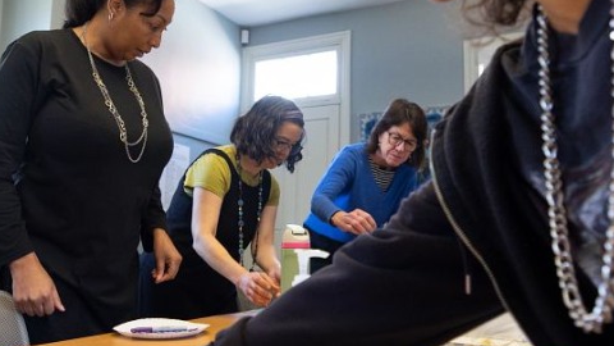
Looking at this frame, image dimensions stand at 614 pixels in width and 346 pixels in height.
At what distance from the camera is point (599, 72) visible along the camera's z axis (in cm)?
44

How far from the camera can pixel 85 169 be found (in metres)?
1.61

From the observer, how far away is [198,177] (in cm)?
218

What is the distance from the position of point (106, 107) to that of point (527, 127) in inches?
52.3

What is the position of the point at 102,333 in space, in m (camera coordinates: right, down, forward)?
(-0.48, 0.38, 1.60)

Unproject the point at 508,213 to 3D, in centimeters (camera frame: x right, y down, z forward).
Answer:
(19, 4, 57)

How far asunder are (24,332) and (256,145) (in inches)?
39.2

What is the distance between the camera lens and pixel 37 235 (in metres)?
1.60

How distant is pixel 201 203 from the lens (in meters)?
2.14

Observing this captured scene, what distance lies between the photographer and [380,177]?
2769mm

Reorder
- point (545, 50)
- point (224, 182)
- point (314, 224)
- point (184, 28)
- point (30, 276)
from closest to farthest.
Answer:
point (545, 50) < point (30, 276) < point (224, 182) < point (314, 224) < point (184, 28)

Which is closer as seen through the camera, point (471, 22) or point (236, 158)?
point (471, 22)

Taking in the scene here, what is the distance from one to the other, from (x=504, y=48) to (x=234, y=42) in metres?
5.04

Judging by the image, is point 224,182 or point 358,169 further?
point 358,169

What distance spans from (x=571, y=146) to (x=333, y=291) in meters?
0.32

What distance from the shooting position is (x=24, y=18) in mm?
3195

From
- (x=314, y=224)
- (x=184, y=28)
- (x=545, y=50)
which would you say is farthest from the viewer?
(x=184, y=28)

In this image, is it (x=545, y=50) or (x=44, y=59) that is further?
(x=44, y=59)

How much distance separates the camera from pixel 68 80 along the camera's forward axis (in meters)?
1.63

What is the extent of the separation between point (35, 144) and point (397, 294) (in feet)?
3.95

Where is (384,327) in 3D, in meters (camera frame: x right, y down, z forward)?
(0.09, 0.16, 0.69)

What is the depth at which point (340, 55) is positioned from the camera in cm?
512

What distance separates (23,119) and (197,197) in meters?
0.70
